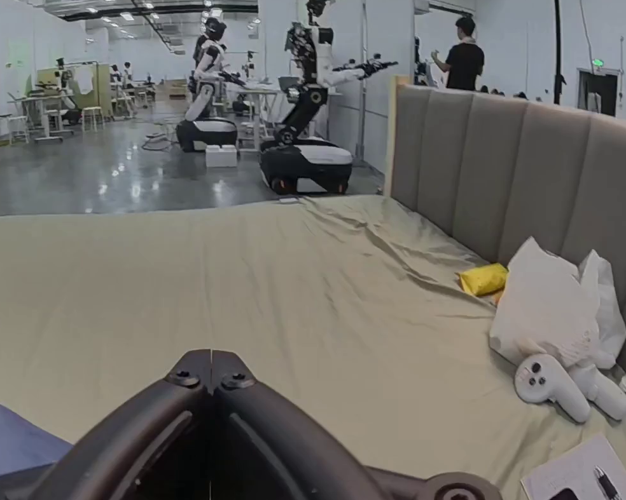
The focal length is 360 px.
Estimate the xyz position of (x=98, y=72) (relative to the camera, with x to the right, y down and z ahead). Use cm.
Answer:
(-369.7, -313.5, 502.9)

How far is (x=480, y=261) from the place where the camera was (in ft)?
2.50

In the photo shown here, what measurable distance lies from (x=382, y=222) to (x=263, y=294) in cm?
44.4

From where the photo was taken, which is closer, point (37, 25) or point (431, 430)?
point (431, 430)

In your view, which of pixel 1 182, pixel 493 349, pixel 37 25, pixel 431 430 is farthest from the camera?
pixel 37 25

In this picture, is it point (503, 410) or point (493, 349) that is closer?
point (503, 410)

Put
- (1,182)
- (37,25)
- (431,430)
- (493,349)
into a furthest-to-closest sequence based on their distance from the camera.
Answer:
(37,25), (1,182), (493,349), (431,430)

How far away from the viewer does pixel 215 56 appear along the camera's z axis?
137.71 inches

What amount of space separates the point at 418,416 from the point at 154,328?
15.16 inches

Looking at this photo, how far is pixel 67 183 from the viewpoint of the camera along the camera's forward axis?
269.8 cm

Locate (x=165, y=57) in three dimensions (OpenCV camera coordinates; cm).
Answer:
(-262.2, -360.0, 565.6)

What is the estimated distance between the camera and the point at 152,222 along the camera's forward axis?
2.809 feet

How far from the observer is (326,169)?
8.494 ft

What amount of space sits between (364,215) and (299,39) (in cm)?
193.0

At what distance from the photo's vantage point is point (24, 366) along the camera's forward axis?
14.31 inches

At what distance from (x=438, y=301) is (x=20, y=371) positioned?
0.67m

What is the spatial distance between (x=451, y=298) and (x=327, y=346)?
0.27m

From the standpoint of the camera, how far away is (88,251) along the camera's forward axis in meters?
0.67

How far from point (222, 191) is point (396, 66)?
5.488 feet

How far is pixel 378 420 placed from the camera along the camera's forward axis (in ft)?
1.34

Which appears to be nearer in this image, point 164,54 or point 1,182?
point 1,182

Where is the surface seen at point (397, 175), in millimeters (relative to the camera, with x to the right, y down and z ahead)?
(263, -216, 1077)

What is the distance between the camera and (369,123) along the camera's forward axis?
330.9cm
